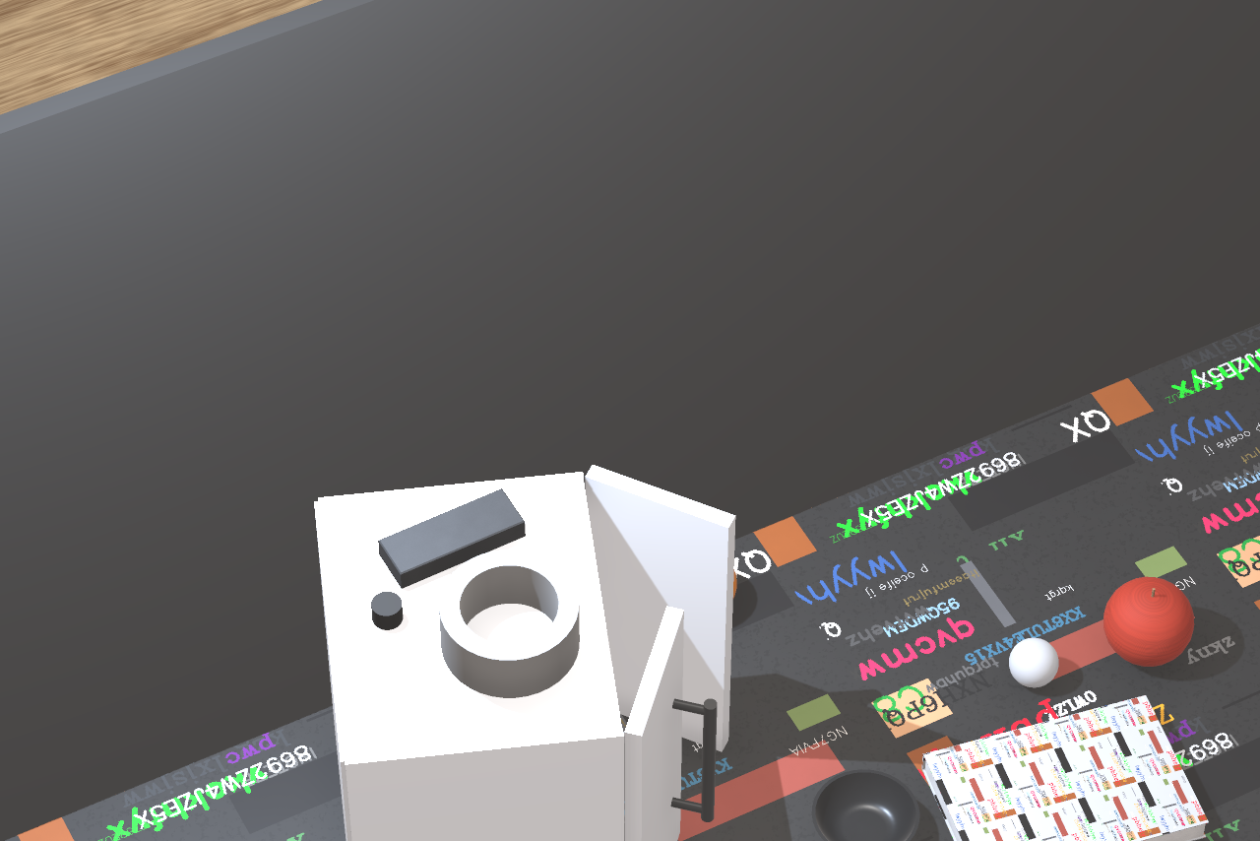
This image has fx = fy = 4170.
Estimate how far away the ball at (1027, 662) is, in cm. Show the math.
Physical size ≈ 4.2 cm
Opposite edges: (1009, 662), (1058, 662)
Apparent size = 1058 − 1009 = 49 px
Depth = focal length × physical size ÷ apparent size = 4170 × 4.2 ÷ 49 = 357.4 cm
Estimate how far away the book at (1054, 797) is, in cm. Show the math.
Physical size ≈ 20.7 cm
Opposite edges: (948, 826), (1179, 765)
Apparent size = √((1179 − 948)² + (826 − 765)²) = 239 px
Depth = focal length × physical size ÷ apparent size = 4170 × 20.7 ÷ 239 = 361.2 cm
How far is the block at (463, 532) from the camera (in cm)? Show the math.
Physical size ≈ 11.4 cm
Opposite edges: (386, 566), (516, 510)
Apparent size = √((516 − 386)² + (566 − 510)²) = 142 px
Depth = focal length × physical size ÷ apparent size = 4170 × 11.4 ÷ 142 = 334.8 cm
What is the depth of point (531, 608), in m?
3.26
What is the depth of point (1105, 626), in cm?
358.7
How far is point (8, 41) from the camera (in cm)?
523.1
